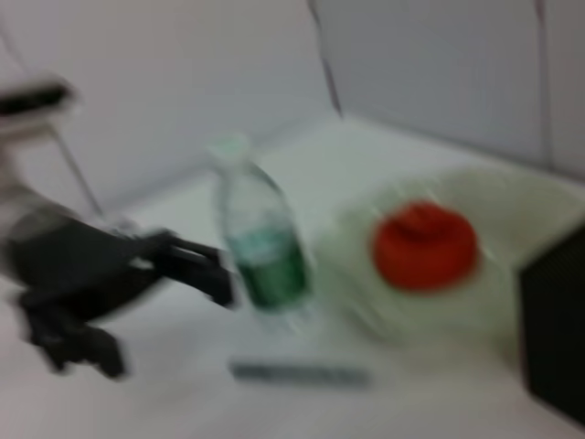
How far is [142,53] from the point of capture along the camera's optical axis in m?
0.75

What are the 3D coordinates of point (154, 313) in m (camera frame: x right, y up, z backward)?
(-0.137, -0.088, -0.531)

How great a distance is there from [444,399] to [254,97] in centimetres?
58.8

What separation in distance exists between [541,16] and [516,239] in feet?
0.66

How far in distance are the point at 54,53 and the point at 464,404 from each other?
0.63 metres

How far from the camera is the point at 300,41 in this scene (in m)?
0.83

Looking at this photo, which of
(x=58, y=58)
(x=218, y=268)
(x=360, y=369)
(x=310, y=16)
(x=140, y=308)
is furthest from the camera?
(x=310, y=16)

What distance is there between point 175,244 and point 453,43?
40.2 centimetres

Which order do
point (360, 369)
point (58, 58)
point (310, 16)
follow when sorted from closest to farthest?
1. point (360, 369)
2. point (58, 58)
3. point (310, 16)

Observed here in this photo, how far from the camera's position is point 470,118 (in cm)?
63.8

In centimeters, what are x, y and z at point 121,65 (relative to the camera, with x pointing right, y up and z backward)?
(-23.6, 20.7, -74.2)

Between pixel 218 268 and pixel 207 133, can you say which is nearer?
pixel 218 268

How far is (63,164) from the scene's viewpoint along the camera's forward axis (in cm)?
76.3

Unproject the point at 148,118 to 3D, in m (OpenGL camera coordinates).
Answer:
(-0.212, 0.145, -0.785)

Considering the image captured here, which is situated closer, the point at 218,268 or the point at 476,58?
the point at 218,268

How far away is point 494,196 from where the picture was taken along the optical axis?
48.8cm

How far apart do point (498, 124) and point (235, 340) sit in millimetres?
366

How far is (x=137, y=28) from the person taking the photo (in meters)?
0.73

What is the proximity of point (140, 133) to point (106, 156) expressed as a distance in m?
0.06

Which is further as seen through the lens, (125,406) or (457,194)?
(457,194)

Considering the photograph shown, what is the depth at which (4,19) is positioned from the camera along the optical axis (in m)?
0.67

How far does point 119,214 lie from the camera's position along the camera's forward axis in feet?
2.47

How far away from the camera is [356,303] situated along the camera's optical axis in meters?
0.46
